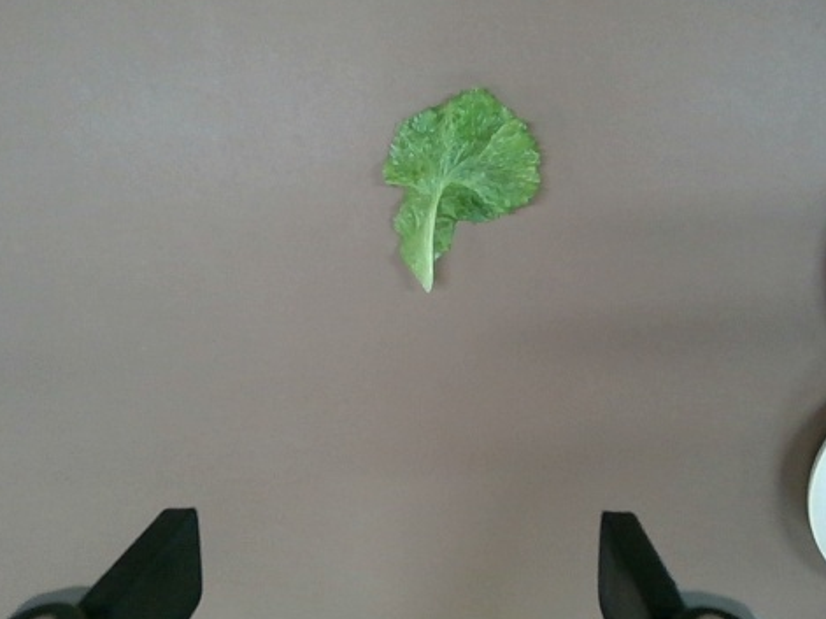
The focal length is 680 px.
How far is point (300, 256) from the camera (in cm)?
61.1
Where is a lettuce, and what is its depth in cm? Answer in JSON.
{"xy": [465, 158], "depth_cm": 57.4}
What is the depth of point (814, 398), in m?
0.625
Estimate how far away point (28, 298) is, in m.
0.624
